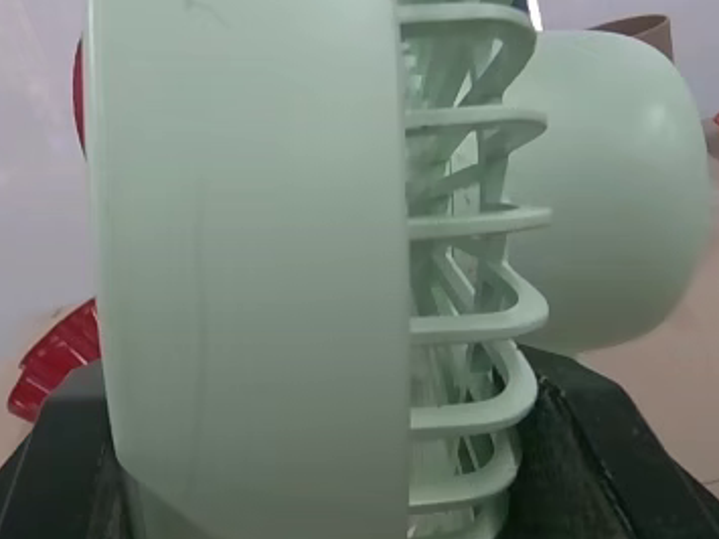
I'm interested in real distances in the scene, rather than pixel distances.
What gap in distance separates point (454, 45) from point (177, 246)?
3.6cm

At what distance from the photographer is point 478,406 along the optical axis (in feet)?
0.24

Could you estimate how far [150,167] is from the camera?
0.06m

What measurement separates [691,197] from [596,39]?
0.079 feet

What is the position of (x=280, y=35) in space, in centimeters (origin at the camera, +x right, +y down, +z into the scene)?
(-0.6, -1.8, 6.4)

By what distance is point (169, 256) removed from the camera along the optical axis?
6.0 cm

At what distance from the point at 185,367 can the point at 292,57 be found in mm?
25

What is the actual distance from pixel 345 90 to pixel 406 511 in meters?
0.03

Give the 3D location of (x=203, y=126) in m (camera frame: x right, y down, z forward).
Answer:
(-0.012, -0.011, 0.061)

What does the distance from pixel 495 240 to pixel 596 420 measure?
0.75 inches

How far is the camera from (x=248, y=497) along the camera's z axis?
63mm

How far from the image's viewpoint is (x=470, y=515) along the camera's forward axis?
7.9 cm

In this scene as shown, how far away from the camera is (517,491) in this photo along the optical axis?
82mm

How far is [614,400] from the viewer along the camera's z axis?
0.07 meters

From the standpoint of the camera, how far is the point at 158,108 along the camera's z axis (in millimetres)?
61

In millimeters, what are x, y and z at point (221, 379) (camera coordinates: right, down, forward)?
(-11, 9, 61)

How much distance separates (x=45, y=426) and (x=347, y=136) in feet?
0.12

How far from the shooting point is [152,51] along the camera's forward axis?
6.2 centimetres
